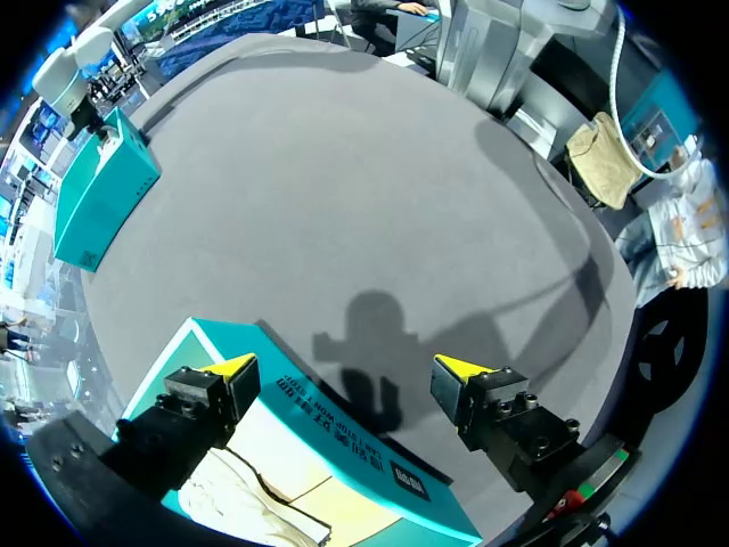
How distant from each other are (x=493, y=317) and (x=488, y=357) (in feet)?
0.184

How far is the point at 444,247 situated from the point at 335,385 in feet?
0.763

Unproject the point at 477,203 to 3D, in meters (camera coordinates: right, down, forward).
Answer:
(0.190, -0.110, 0.335)

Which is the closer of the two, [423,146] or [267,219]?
[267,219]

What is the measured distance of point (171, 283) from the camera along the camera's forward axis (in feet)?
1.003

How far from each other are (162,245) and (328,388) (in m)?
0.366

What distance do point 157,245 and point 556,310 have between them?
696 millimetres

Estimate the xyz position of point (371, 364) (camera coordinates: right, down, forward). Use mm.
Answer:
(18, 112, 282)

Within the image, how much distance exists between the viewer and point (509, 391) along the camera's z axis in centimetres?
6.4

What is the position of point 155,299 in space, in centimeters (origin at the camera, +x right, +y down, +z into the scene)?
(-33.9, 4.4, 29.9)

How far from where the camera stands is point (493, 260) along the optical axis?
1.029 ft

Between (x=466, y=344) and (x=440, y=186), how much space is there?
0.236m

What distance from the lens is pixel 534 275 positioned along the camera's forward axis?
1.011 ft

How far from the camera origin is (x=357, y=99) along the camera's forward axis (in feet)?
1.291

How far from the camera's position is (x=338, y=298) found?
302mm

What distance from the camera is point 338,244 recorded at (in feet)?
1.046

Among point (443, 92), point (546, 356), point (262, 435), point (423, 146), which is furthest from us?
point (443, 92)

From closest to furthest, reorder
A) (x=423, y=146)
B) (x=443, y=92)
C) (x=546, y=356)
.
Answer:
(x=546, y=356) → (x=423, y=146) → (x=443, y=92)

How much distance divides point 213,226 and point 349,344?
0.897 feet

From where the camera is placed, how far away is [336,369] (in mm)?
281

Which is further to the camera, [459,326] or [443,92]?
[443,92]

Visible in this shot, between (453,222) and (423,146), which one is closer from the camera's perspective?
(453,222)

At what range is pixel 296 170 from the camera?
349 mm
